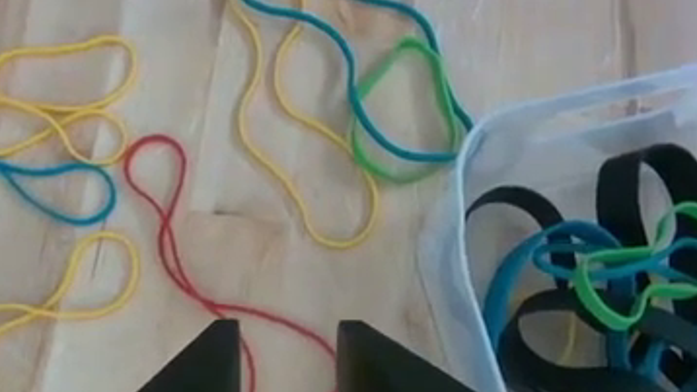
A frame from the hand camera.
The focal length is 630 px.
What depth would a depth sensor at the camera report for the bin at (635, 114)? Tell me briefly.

31.1 cm.

